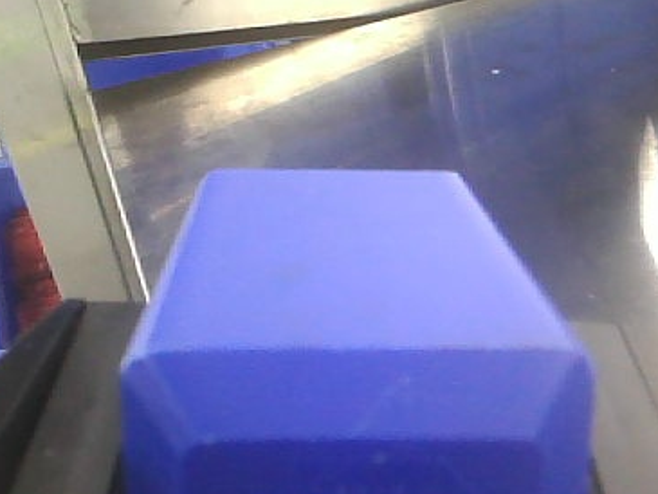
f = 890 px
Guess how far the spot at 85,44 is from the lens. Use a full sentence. The estimated depth of the spot at 85,44 from the camera is 23.0 inches.
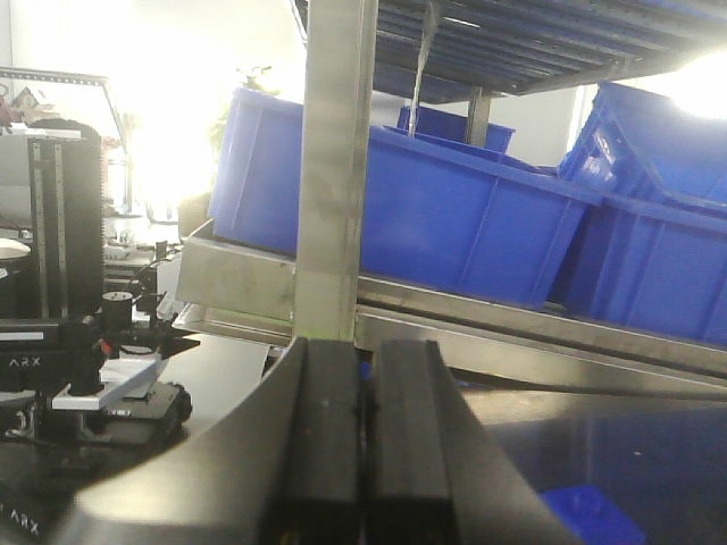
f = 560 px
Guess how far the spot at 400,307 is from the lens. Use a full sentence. The estimated depth of the spot at 400,307 from the camera is 24.4 inches.
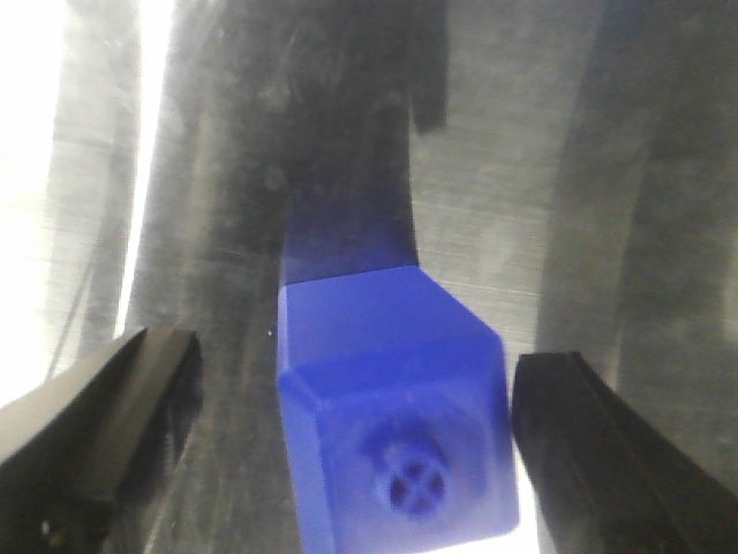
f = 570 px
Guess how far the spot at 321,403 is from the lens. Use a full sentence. The estimated depth of the spot at 321,403 from the camera is 3.8 inches.
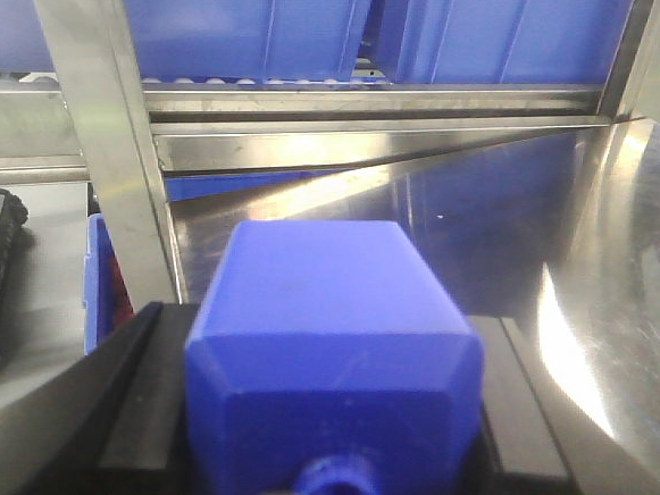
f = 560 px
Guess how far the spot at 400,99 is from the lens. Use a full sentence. The estimated depth of the spot at 400,99 from the camera is 25.2 inches.
